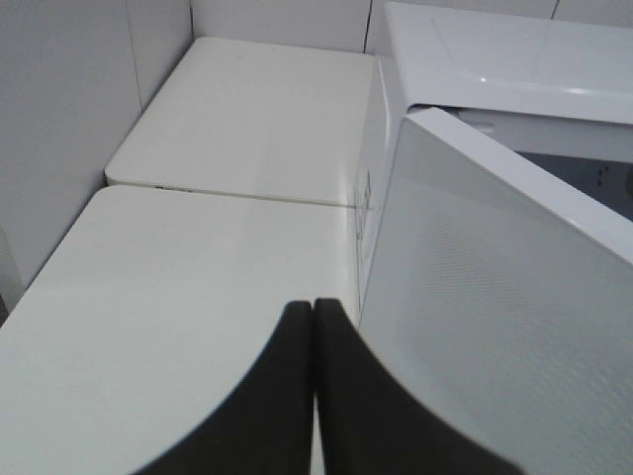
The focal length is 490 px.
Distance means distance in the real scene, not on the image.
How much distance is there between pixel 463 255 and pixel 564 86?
0.159m

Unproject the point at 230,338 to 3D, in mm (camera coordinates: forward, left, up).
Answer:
(478, 82, -120)

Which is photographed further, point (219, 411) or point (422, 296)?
point (422, 296)

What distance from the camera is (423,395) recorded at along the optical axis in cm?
41.0

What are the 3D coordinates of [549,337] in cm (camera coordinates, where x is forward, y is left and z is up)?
(28.4, -13.5, -7.0)

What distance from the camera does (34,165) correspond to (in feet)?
1.630

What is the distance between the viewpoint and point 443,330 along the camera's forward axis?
0.364m

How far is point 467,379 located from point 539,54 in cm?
27.8

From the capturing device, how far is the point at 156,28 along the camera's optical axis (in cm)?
82.3

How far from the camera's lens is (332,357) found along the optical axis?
0.295 ft

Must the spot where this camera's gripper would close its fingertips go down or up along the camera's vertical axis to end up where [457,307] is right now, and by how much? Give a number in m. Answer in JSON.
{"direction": "down", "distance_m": 0.032}

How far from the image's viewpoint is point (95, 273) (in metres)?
0.535

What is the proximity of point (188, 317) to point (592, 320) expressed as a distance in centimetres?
36.6

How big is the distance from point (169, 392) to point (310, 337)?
379 millimetres

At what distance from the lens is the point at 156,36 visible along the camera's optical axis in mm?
827

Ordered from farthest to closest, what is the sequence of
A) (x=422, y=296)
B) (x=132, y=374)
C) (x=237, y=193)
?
(x=237, y=193), (x=132, y=374), (x=422, y=296)

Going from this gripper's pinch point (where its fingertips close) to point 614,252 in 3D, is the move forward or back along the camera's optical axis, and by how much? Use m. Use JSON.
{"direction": "forward", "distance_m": 0.114}

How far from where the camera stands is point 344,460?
60mm

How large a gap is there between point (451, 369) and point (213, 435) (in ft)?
1.093

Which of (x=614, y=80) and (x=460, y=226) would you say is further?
(x=614, y=80)

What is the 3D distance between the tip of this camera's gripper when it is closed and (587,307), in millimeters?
200

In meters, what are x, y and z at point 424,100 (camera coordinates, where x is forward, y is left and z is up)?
(0.334, -0.075, 0.079)

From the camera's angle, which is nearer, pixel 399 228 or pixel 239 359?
pixel 399 228

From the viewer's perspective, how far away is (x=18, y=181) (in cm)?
47.2

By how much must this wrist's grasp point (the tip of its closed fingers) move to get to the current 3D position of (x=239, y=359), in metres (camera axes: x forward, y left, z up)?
(0.340, 0.070, -0.103)

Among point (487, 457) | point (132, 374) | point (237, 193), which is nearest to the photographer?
point (487, 457)

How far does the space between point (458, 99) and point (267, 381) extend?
29.9cm
